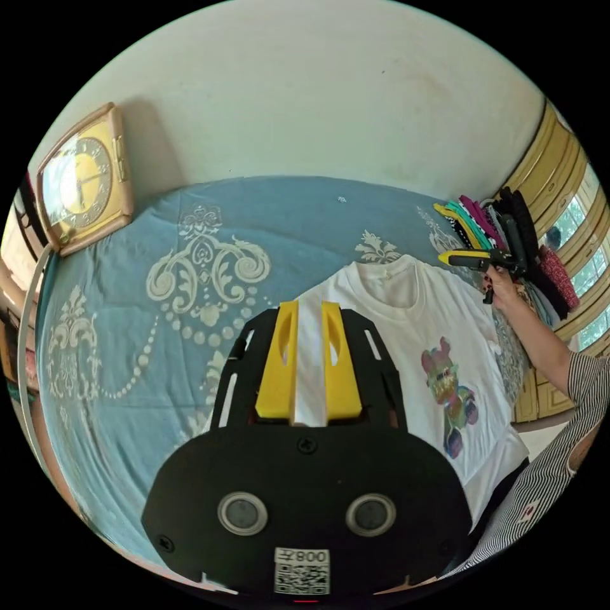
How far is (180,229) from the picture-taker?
0.34 metres

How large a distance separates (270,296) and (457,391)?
1.590 ft

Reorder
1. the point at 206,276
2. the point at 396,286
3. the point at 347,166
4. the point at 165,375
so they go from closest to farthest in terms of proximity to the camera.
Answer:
the point at 165,375 → the point at 206,276 → the point at 396,286 → the point at 347,166

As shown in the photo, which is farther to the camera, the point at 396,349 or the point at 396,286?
the point at 396,286

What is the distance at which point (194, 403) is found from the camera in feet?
0.74

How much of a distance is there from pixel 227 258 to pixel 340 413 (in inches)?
14.22

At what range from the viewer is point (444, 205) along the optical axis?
2.532 ft

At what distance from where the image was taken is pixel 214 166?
0.40 m

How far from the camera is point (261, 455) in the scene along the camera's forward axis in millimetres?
44

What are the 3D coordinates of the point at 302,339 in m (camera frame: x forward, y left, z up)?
(0.294, 0.008, -0.048)

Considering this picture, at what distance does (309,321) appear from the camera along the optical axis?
0.31m

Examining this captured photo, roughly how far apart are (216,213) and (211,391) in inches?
16.06

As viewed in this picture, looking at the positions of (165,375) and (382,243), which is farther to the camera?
(382,243)

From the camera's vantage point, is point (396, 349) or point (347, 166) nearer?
point (396, 349)

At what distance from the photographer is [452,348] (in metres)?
0.36

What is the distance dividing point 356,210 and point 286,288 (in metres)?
0.36

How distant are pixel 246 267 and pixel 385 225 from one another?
43.7 centimetres

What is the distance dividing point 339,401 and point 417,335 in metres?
0.37

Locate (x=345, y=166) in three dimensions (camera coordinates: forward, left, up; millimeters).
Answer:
(535, -144, 541)

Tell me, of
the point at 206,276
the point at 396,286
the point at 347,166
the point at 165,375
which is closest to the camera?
the point at 165,375

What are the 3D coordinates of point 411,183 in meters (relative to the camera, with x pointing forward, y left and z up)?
(0.671, -0.522, 0.639)

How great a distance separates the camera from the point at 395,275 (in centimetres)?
40.5

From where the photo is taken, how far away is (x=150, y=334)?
248 mm
